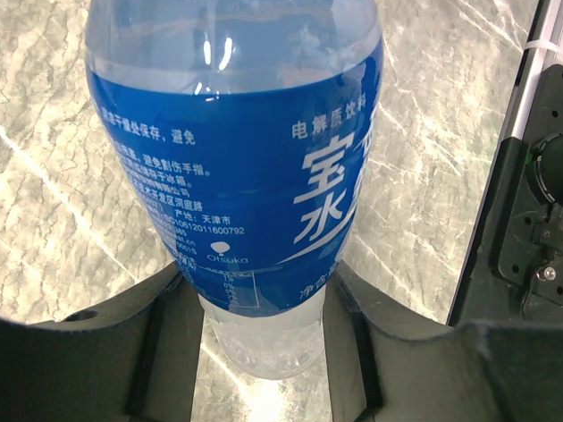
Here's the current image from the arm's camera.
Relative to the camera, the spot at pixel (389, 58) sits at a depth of 0.287 meters.
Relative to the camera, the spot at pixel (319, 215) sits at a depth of 0.076 meters.
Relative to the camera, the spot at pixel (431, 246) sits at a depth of 0.261 meters.
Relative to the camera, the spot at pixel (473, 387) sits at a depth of 0.036 meters.
